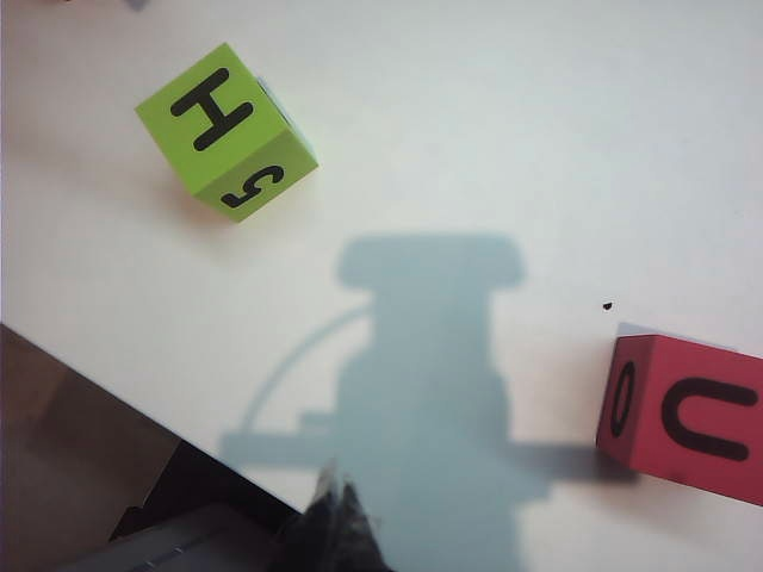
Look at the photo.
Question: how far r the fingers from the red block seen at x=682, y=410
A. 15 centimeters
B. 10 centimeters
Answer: A. 15 centimeters

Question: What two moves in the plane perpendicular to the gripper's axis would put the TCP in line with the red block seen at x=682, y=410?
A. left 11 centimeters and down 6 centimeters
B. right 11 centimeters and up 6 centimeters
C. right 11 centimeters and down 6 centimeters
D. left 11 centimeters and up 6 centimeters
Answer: C. right 11 centimeters and down 6 centimeters

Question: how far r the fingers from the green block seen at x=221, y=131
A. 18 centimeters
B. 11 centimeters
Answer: A. 18 centimeters

